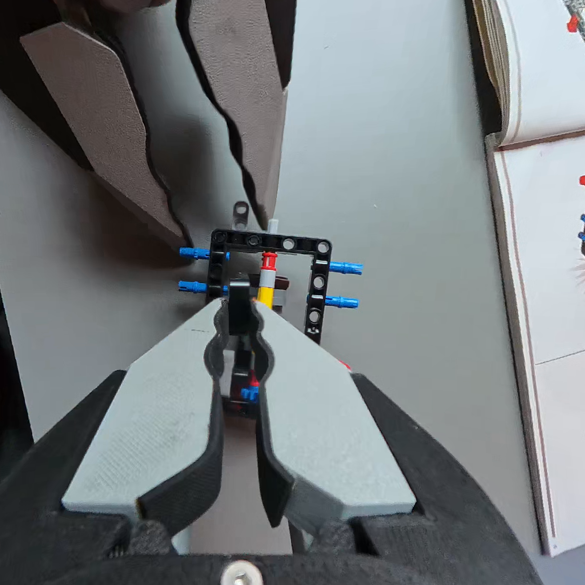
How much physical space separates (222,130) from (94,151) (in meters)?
0.083

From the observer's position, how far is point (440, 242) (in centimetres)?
23.1

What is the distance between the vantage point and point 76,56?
0.359ft

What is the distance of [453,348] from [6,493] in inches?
9.11

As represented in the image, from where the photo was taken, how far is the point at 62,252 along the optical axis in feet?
0.557

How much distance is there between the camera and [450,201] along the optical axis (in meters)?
0.233

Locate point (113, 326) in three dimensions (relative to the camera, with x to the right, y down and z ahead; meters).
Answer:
(-0.095, 0.018, 0.175)

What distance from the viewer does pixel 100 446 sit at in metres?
0.065

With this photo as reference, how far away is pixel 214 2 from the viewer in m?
0.116

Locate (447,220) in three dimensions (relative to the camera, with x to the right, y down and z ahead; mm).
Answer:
(87, -39, 232)

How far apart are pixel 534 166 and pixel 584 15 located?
3.23 inches

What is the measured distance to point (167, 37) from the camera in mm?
188

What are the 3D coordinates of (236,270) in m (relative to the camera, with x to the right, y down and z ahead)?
(-0.031, -0.011, 0.193)

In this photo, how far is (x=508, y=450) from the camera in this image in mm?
244

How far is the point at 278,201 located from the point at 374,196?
0.180 feet

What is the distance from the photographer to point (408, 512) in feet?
0.206
